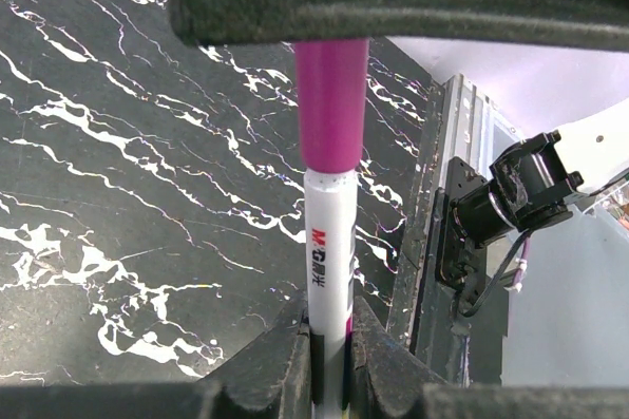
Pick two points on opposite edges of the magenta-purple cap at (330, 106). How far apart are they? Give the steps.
Physical size ≈ 1.0 cm
Endpoints: (299, 106), (364, 106)
Size in the image = 364 − 299 = 65 px
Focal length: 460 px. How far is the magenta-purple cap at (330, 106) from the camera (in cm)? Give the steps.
Distance from the camera = focal length × physical size / size in the image = 460 × 1.0 / 65 = 7.1 cm
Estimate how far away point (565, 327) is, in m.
0.60
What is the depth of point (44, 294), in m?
0.27
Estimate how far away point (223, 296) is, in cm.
34.2
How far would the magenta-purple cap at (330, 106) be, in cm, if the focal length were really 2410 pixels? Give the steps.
Distance from the camera = focal length × physical size / size in the image = 2410 × 1.0 / 65 = 37.1 cm
